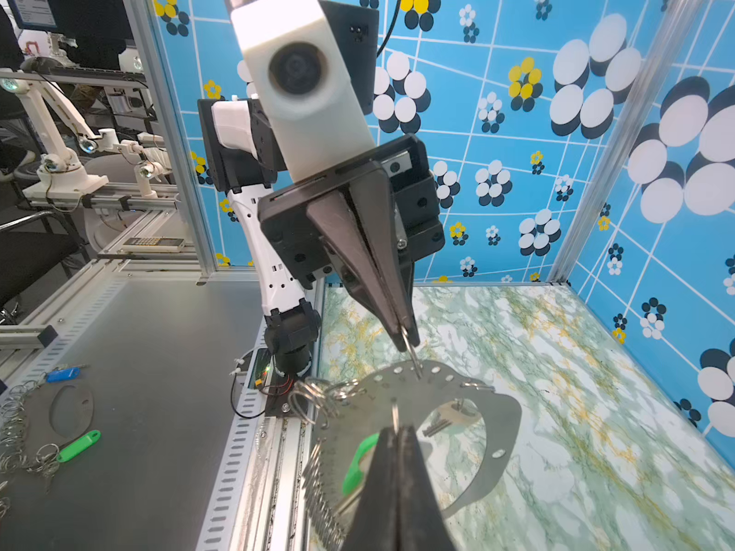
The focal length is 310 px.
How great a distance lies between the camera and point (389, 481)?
0.230 feet

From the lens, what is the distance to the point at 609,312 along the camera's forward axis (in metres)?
0.772

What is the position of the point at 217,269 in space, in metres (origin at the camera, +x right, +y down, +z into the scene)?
(-0.389, -0.016, 0.848)

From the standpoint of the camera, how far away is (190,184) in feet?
2.389

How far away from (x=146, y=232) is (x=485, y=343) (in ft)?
3.282

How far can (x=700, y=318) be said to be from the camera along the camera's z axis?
564 millimetres

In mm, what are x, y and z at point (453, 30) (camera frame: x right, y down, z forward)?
(175, -466, 597)

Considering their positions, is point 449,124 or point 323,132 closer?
point 323,132

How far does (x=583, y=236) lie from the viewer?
84.6cm

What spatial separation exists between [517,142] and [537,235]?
0.918 feet

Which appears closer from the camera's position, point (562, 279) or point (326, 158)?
point (326, 158)

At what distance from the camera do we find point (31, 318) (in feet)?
2.285

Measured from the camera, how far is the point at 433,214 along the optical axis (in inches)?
7.63

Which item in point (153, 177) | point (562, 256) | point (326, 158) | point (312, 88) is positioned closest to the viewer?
point (312, 88)

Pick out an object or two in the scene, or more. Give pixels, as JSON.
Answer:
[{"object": "keyring", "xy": [475, 415]}]

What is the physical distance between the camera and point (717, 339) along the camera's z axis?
0.537m

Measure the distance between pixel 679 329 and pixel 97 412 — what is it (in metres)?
1.103

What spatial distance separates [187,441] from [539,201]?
92.3 centimetres
